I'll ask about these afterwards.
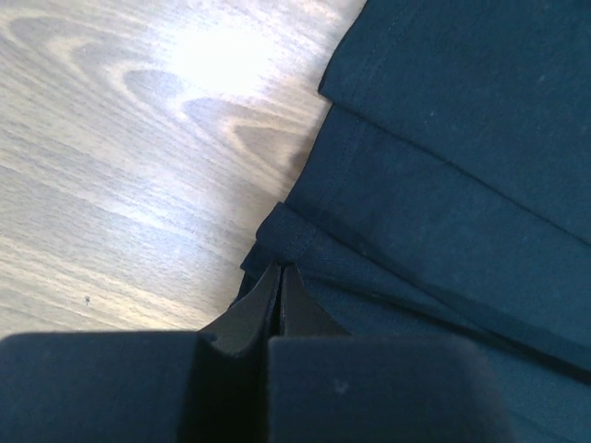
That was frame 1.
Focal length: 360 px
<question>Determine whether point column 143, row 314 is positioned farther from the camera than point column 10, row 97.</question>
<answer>yes</answer>
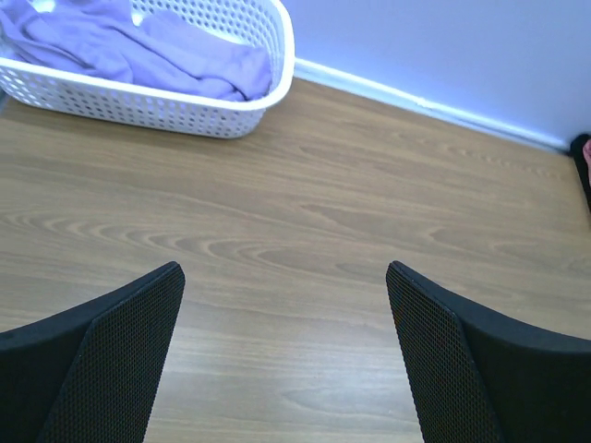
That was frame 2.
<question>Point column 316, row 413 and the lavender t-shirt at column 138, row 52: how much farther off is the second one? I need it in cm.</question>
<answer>9.5</answer>
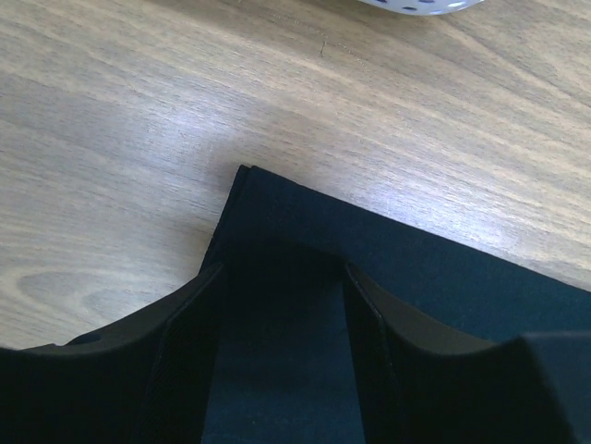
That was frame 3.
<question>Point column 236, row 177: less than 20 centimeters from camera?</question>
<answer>yes</answer>
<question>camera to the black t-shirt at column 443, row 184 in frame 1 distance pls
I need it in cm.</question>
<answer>17.3</answer>
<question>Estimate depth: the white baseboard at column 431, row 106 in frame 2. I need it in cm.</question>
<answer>62.8</answer>
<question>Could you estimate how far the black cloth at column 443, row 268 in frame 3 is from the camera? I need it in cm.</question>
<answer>16.7</answer>
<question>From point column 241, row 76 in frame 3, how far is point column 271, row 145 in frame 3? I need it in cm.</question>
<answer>3.0</answer>
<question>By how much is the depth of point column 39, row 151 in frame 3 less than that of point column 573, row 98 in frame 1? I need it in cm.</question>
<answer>2.7</answer>
